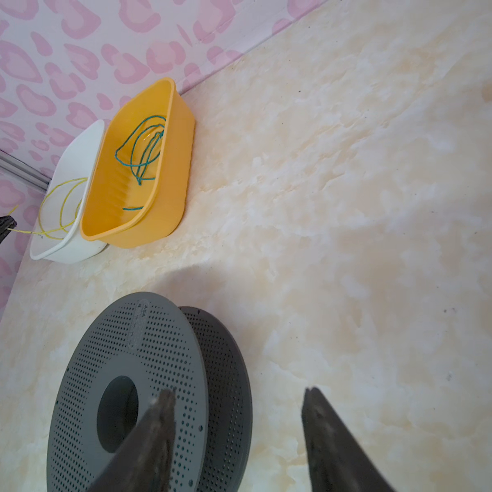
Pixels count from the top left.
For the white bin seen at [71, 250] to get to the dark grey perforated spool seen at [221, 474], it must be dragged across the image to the right.
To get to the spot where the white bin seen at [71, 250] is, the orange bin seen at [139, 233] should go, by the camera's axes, 5.4 inches left, 0.9 inches down and 3.0 inches forward.
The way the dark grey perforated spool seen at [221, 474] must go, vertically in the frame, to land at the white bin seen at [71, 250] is up.
